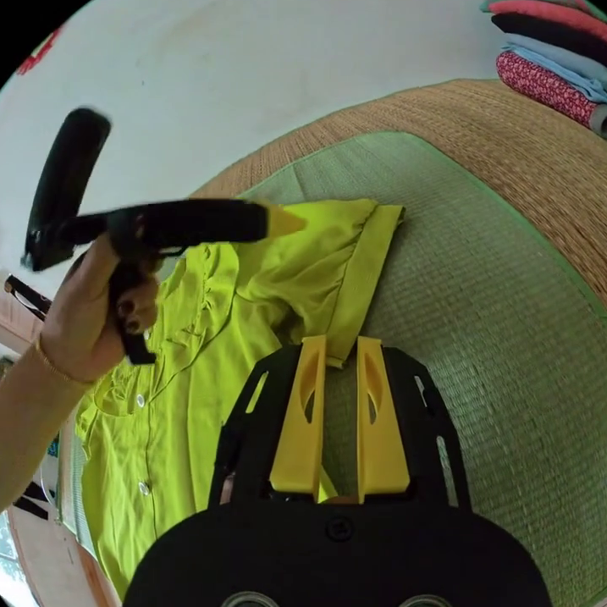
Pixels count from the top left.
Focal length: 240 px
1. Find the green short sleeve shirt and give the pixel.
(x=185, y=373)
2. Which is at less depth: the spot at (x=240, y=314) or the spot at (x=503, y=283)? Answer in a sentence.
It looks like the spot at (x=503, y=283) is nearer.
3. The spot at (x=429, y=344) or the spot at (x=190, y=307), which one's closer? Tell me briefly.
Closer: the spot at (x=429, y=344)
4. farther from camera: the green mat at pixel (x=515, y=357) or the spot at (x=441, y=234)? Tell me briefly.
the spot at (x=441, y=234)
